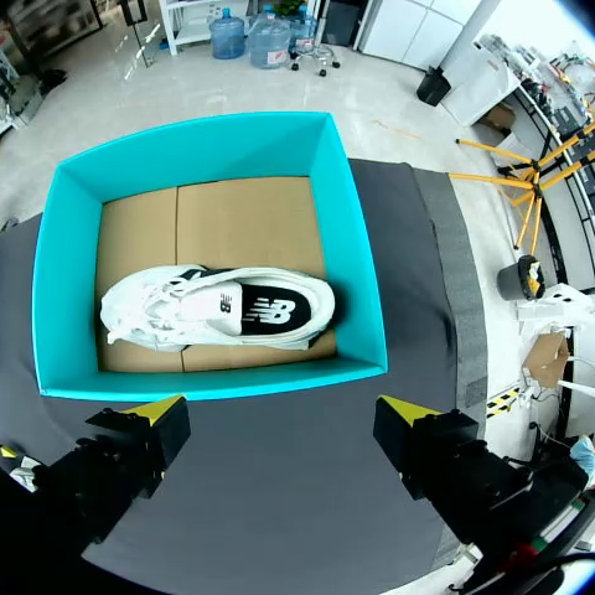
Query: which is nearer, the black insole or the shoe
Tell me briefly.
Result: The shoe, I think.
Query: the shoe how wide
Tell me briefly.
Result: About 7.5 centimetres.
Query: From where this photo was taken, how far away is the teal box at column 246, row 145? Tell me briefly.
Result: The depth is 29.1 centimetres.
